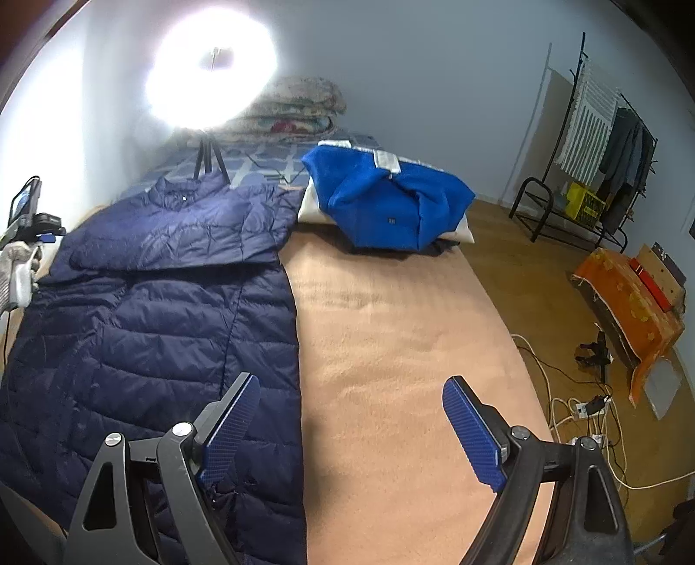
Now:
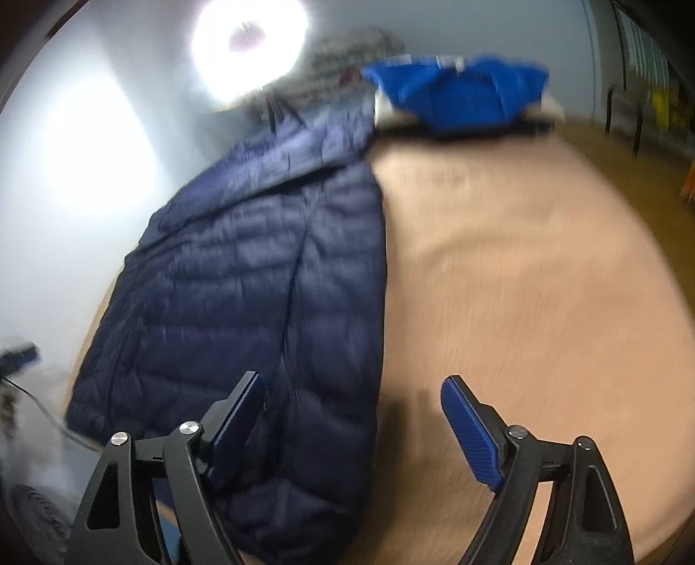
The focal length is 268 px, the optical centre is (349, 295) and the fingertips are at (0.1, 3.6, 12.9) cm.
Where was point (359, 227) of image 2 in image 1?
[275, 347]
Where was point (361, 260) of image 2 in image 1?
[279, 383]
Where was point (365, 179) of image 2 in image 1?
[282, 293]
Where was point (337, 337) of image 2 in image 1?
[267, 455]
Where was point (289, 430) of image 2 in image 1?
[241, 519]
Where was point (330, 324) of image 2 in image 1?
[261, 445]
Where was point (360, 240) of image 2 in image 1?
[277, 361]
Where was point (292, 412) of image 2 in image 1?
[241, 505]
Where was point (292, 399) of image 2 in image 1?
[238, 495]
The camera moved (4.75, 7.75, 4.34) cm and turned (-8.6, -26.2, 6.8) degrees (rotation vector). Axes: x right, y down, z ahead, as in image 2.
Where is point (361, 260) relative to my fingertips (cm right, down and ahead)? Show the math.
Same point in image 1: (279, 383)
Lens distortion: too large to triangulate
Estimated depth: about 20.2 cm
Right of the camera = (x - centre x) * depth / focal length = (361 - 349) * 20.2 / 268 = 0.9 cm
Down from the camera = (y - centre y) * depth / focal length = (260 - 295) * 20.2 / 268 = -2.6 cm
Offset = (right, down, depth) - fingertips = (0.9, -2.6, 20.2) - (0.1, 3.6, 12.9) = (0.8, -6.2, 7.3) cm
Between the fingers? no
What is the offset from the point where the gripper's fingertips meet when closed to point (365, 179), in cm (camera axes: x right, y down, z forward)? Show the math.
Same point in image 1: (282, 293)
Lens distortion: too large to triangulate
Estimated depth: about 27.1 cm
Right of the camera: about 1.7 cm
Down from the camera: about -12.6 cm
Offset = (right, down, depth) - fingertips = (1.7, -12.6, 27.1) - (0.1, 3.6, 12.9) = (1.6, -16.2, 14.2) cm
Between the fingers? no
